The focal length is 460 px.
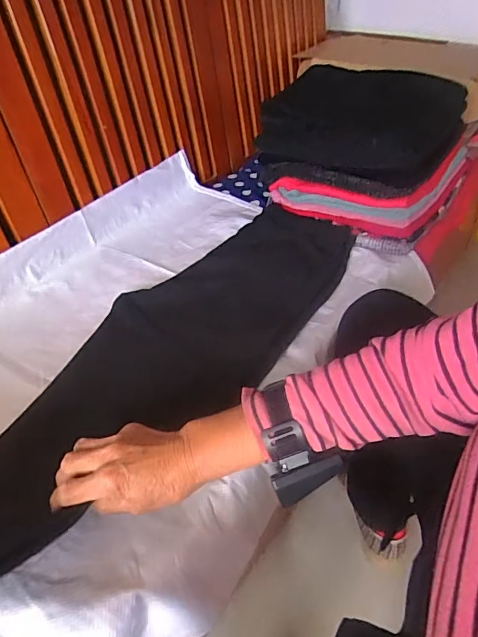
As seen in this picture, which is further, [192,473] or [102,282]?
[102,282]

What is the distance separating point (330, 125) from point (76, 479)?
687 millimetres

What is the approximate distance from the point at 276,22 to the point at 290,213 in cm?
64.6

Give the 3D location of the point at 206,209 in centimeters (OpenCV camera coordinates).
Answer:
(-6.5, -21.7, 92.6)

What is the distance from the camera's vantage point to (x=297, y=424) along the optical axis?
40.1 cm

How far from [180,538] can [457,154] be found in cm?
81.0

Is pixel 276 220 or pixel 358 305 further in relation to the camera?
pixel 276 220

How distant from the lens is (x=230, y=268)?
0.745m

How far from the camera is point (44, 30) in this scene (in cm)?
69.8

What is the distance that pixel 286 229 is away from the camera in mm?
812

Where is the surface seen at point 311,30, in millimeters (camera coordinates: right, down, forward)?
(205, -820, 1328)

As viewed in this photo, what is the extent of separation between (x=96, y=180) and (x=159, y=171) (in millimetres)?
132

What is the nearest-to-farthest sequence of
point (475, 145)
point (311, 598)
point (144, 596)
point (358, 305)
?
1. point (144, 596)
2. point (358, 305)
3. point (311, 598)
4. point (475, 145)

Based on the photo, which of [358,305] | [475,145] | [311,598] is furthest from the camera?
[475,145]

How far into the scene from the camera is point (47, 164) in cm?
75.0

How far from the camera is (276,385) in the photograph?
42.4 cm

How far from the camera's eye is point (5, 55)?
2.138 feet

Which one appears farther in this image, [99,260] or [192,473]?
[99,260]

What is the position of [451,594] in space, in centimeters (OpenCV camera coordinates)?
(12.0, 15.5, 25.7)

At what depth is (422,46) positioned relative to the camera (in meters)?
1.115

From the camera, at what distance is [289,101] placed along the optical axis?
2.670 ft

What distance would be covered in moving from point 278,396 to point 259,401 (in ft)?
0.059

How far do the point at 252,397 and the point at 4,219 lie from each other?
52.5 cm
